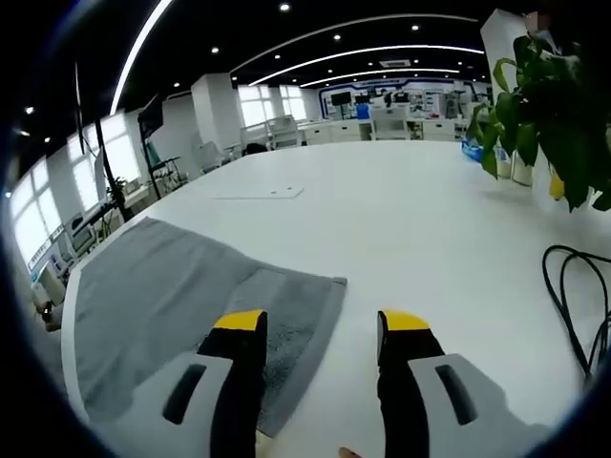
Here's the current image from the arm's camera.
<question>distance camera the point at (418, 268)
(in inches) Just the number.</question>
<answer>7</answer>
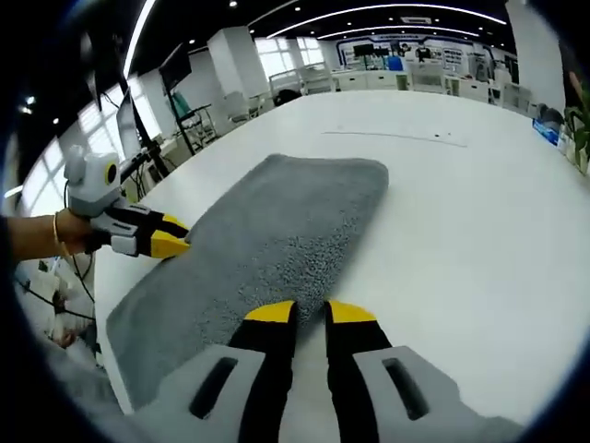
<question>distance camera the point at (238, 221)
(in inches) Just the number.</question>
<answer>8</answer>
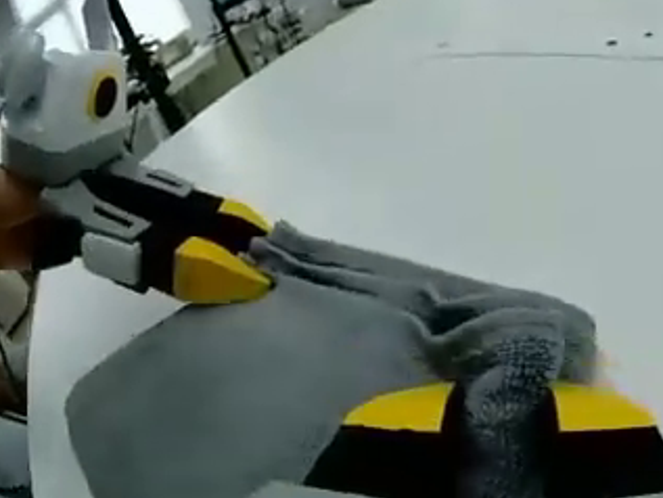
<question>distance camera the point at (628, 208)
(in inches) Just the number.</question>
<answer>7</answer>
